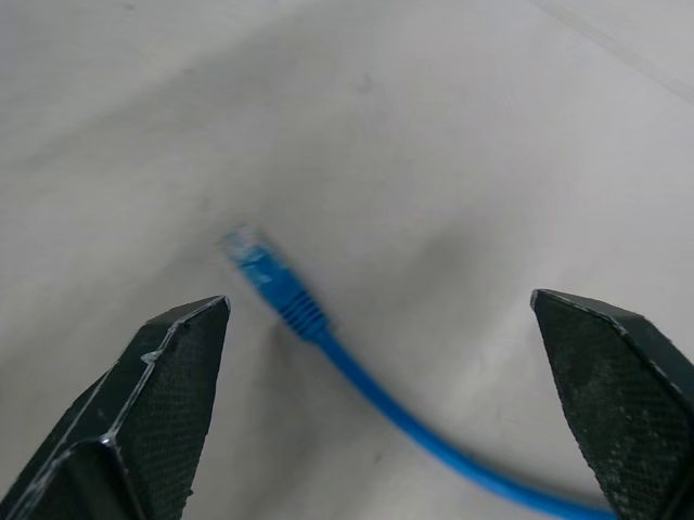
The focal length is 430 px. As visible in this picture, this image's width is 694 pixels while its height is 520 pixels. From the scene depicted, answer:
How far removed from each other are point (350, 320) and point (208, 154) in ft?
0.249

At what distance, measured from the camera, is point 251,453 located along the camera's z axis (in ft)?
0.342

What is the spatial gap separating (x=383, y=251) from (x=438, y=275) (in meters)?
0.019

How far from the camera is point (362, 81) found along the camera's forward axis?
168mm

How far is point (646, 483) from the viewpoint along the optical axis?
0.063 m

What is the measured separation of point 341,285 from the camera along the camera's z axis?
5.07 inches

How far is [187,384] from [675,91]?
23.2cm

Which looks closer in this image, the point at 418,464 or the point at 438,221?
the point at 418,464

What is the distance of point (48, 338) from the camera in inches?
4.50

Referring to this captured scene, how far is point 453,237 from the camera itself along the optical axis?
0.460 ft

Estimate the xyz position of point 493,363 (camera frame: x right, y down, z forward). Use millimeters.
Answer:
(44, 30, 122)

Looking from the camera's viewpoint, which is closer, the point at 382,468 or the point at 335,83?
the point at 382,468

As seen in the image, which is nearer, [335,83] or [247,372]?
[247,372]

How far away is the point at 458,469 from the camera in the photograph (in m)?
0.108

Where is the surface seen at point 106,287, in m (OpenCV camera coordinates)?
(-0.068, 0.008, 0.123)

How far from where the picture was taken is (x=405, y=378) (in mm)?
118

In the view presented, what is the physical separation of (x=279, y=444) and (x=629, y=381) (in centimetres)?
7.8

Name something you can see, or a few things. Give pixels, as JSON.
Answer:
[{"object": "thin light-blue network cable", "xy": [324, 347]}]
